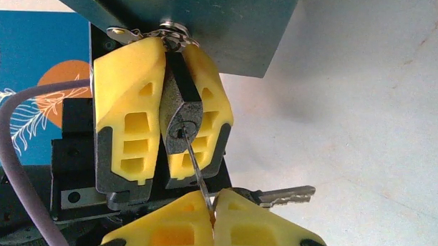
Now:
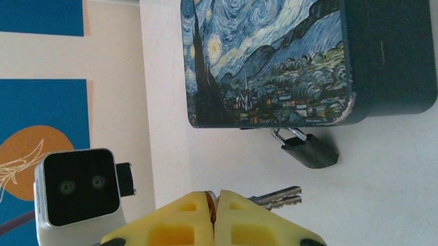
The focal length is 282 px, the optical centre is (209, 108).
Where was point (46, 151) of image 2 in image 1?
[81, 86]
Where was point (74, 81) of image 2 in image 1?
hidden
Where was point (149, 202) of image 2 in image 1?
hidden
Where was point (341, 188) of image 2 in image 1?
[351, 186]
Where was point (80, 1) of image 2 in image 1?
out of view
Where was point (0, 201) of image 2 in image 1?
[44, 128]
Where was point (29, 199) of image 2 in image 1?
hidden
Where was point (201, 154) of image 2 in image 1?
hidden
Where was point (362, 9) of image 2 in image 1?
out of view
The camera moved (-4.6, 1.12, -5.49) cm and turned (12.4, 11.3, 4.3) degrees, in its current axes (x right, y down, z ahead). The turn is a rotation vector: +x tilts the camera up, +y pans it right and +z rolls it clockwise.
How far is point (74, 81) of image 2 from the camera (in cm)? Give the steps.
Match in image 1: hidden, so can't triangulate
Depth ≈ 66.6 cm
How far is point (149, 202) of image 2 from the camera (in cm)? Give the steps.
Match in image 1: hidden, so can't triangulate
Depth ≈ 69.6 cm
